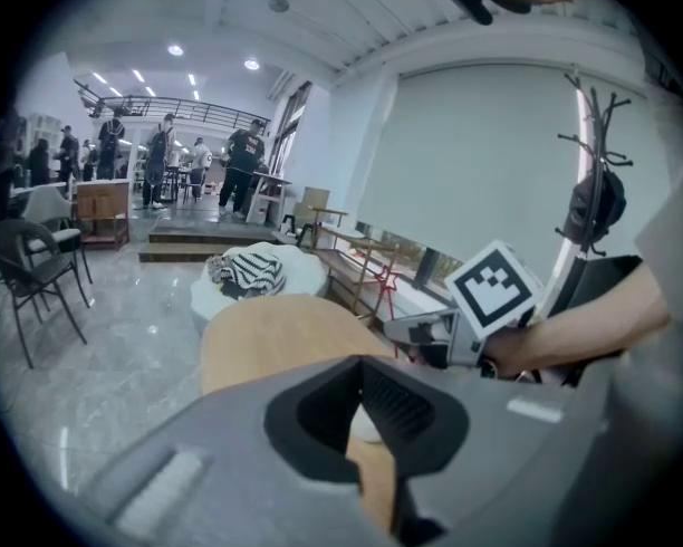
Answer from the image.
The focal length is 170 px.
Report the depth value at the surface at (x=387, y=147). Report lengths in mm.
~1376 mm
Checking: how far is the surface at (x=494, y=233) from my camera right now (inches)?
~31.2 in
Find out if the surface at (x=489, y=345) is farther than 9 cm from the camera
yes
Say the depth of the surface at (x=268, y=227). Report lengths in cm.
~237.8 cm
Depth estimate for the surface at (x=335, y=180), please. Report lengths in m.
~1.711 m
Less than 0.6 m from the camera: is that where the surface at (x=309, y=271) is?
no
